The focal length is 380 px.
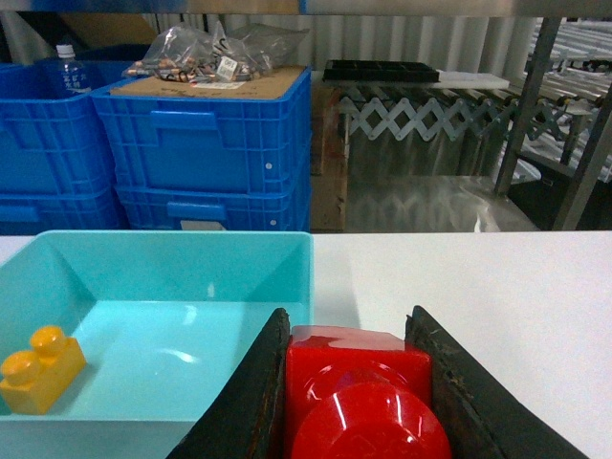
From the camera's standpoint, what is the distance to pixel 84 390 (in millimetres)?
369

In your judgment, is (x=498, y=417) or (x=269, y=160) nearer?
(x=498, y=417)

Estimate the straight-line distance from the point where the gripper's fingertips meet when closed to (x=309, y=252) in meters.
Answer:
0.307

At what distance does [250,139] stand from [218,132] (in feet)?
0.164

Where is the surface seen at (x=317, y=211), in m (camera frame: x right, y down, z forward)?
(0.019, -0.078, 1.117)

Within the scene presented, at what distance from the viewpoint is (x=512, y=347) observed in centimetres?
43.9

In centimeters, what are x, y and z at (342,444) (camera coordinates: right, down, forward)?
(0.5, 3.4, 6.2)

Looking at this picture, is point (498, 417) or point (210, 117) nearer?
point (498, 417)

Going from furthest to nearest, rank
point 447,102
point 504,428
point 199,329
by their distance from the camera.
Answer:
1. point 447,102
2. point 199,329
3. point 504,428

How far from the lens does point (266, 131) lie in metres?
0.598

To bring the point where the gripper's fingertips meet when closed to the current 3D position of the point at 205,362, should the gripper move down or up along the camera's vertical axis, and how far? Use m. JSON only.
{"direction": "down", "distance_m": 0.108}

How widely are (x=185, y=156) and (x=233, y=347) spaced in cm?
35.3

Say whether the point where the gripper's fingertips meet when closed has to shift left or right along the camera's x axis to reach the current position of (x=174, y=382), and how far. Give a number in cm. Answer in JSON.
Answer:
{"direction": "left", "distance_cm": 14.5}

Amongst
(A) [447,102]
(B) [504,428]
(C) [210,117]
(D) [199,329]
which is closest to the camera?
(B) [504,428]

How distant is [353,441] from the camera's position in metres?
0.063

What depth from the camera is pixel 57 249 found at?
449 millimetres

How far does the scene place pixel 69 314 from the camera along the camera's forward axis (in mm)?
463

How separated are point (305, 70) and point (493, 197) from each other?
90.3 centimetres

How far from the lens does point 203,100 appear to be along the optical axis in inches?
22.90

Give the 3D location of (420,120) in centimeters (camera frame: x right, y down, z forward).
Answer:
(42.3, -45.7, 148.8)

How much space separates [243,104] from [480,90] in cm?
134.3

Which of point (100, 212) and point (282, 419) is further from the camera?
point (100, 212)

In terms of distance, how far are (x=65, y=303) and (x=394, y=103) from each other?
1321mm

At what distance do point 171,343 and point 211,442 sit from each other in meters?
0.401

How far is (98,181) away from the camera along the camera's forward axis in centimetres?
64.8

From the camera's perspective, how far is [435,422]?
69mm

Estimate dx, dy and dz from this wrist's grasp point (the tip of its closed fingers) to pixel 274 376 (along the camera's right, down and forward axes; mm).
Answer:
(-16, 5, -24)
